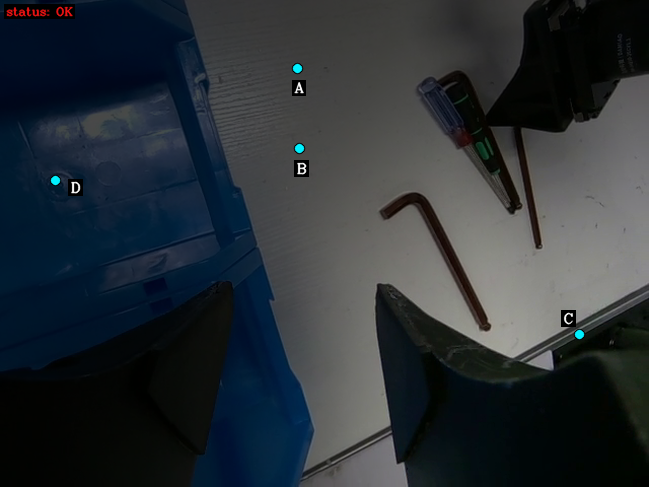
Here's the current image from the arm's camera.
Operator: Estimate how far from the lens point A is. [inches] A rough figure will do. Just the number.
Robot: 13
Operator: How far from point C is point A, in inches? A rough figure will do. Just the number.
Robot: 17
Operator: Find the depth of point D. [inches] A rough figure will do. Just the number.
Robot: 11
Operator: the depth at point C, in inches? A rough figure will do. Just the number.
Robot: 19
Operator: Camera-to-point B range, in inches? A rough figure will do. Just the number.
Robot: 13
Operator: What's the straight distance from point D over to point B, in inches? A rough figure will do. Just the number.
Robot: 7
